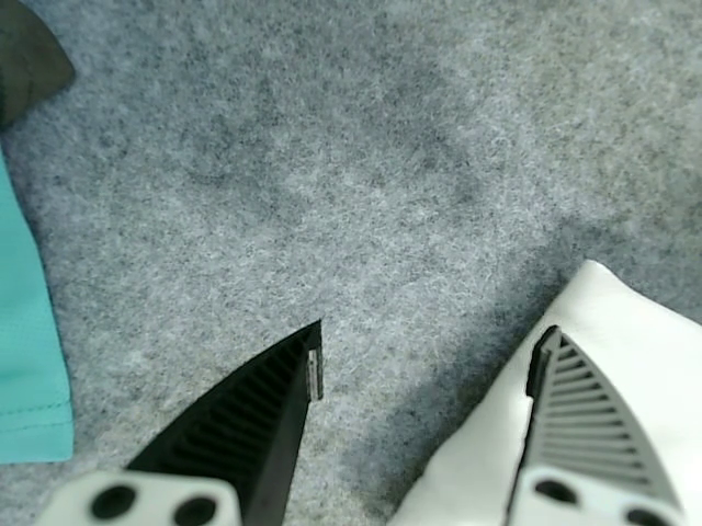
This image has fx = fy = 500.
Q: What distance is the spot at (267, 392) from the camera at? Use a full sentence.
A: In this image, the depth of the spot at (267, 392) is roughly 10.4 cm.
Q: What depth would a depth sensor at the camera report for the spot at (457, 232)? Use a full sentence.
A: The spot at (457, 232) has a depth from the camera of 14.8 cm.
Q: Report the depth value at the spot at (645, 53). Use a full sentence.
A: Looking through the camera, the spot at (645, 53) is about 13.4 cm away.
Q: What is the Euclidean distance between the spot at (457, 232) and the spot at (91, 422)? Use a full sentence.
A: The Euclidean distance from the spot at (457, 232) to the spot at (91, 422) measures 12.8 cm.
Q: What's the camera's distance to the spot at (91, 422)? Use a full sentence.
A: In camera coordinates, the spot at (91, 422) has a depth of 15.8 cm.
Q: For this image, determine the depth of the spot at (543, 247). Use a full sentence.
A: Measured from the camera, the spot at (543, 247) is 15.2 cm away.
